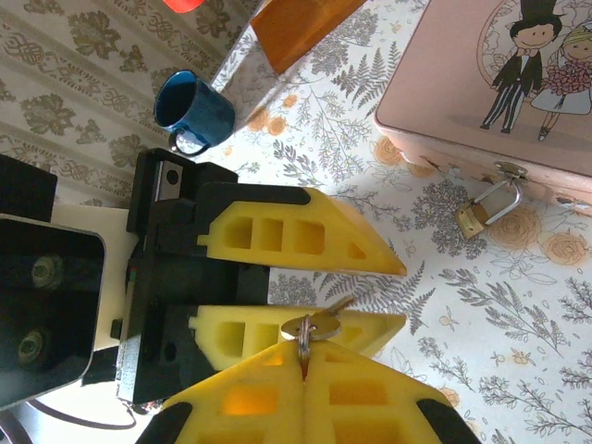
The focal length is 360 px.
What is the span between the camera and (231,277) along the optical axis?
0.160 meters

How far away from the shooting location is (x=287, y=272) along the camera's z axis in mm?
436

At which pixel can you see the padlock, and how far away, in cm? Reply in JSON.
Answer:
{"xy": [472, 221], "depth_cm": 32.0}

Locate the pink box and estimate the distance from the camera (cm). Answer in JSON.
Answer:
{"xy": [462, 83], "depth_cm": 28.9}

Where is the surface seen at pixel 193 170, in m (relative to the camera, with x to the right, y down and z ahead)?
(-0.047, -0.023, 0.160)

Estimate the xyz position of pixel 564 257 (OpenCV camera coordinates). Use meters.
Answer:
(0.220, 0.030, 0.295)

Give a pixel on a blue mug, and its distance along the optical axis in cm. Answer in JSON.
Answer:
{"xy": [195, 111], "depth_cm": 48.7}

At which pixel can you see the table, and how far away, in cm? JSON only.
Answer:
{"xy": [518, 306], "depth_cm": 30.4}

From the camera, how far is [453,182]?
358 mm

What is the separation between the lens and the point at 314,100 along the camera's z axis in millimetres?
479

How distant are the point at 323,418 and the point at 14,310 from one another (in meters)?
0.087

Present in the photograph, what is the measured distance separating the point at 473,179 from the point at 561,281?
0.113 m

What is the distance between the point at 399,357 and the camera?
34.4cm

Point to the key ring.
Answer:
(302, 327)

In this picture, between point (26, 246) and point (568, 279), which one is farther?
point (568, 279)

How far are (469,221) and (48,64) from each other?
597mm

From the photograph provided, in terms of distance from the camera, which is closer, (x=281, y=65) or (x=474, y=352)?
(x=474, y=352)

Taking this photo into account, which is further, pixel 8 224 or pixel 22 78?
pixel 22 78

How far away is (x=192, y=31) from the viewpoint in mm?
624

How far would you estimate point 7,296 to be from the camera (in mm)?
92

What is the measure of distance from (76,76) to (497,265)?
24.53 inches

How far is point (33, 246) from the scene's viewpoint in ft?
0.319
